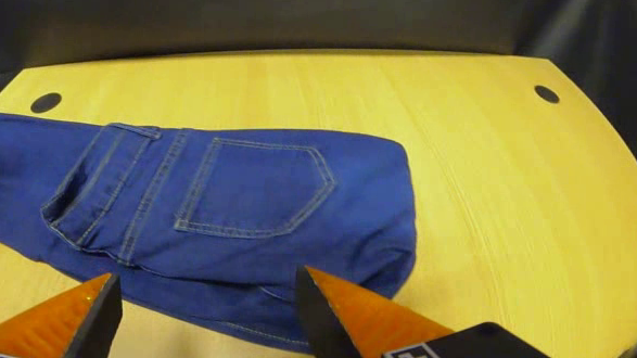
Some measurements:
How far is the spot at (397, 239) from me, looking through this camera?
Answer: 29.5 cm
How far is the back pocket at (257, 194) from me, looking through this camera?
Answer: 30.7 cm
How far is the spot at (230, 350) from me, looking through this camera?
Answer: 24.3 cm
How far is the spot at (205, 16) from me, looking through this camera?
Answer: 49.6 cm
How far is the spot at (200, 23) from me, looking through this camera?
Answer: 50.3 cm
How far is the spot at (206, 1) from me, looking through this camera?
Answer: 47.1 cm
